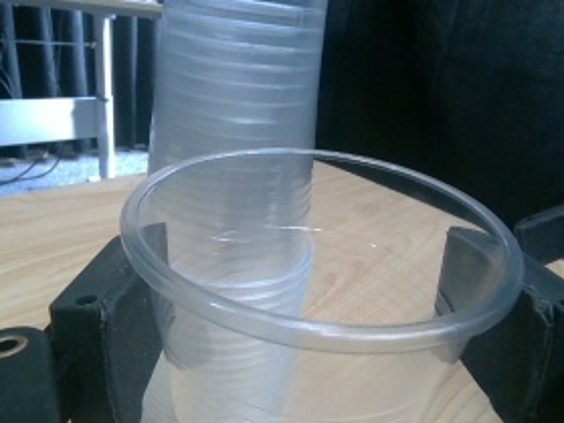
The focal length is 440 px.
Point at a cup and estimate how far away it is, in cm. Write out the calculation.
Location: (308, 379)
Endpoints: (158, 316), (502, 316)
Size in the image = 502 - 158 = 344 px
Actual size ≈ 5.7 cm
Depth = focal length * actual size / size in the image = 440 * 5.7 / 344 = 7.3 cm
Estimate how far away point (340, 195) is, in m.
0.135
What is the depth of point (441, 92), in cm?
123.0
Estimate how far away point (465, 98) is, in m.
1.193
